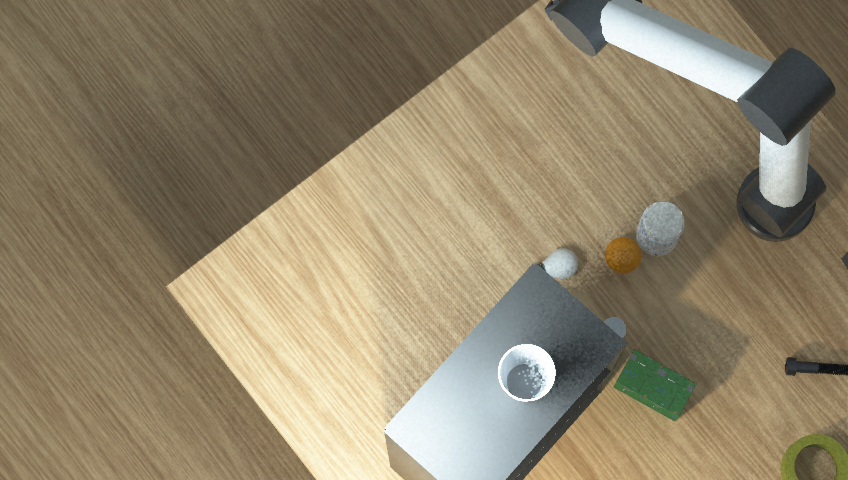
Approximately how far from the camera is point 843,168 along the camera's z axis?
13.998 ft

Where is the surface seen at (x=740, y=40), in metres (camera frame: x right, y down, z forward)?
(0.543, -0.343, 4.310)

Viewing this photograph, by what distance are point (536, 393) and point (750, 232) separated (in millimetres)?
732

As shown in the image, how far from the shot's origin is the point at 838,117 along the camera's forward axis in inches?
200.52

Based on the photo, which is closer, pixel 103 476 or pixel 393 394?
pixel 393 394

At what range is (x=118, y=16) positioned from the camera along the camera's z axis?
5.140 meters

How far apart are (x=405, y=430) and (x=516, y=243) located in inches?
26.31

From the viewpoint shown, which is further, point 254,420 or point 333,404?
point 254,420

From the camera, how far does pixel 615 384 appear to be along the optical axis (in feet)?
13.638

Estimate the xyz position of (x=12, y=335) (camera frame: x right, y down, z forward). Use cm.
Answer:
(-82.2, 19.1, 501.6)

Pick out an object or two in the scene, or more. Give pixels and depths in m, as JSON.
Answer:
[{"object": "jar", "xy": [660, 228], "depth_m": 4.111}, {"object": "box", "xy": [655, 385], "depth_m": 4.128}]

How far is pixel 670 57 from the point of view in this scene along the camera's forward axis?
12.490 feet

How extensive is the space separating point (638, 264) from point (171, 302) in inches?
47.19

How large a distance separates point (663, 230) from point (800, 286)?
285 mm

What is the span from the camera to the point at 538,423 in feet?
12.019

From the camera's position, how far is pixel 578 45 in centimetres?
394.5

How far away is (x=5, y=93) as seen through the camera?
16.766 feet
